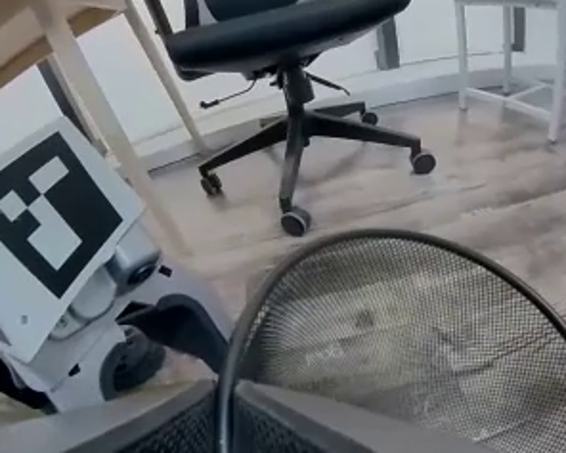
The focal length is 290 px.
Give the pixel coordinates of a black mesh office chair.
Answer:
(274, 2)

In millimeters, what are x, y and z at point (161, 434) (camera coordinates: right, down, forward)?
(-33, 60, 66)

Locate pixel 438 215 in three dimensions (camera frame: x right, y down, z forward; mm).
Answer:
(351, -29, 634)

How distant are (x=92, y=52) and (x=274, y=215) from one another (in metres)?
1.304

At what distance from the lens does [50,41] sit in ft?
1.314

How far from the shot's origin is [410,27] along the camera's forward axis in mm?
1329

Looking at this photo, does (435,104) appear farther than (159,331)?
Yes

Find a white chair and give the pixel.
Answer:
(561, 4)

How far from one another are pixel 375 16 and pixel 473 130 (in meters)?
0.634

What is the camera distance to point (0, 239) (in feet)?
0.240

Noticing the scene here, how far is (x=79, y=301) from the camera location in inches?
4.28

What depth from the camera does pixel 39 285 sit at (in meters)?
0.084

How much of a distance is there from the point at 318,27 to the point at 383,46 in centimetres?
111.0

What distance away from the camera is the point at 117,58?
1195 millimetres

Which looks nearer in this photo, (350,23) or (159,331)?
(159,331)

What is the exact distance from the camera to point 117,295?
0.439ft

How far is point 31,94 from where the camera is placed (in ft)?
3.880

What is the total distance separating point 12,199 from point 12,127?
6.553ft

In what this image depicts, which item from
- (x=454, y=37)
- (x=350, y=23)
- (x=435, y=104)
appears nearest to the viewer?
(x=350, y=23)
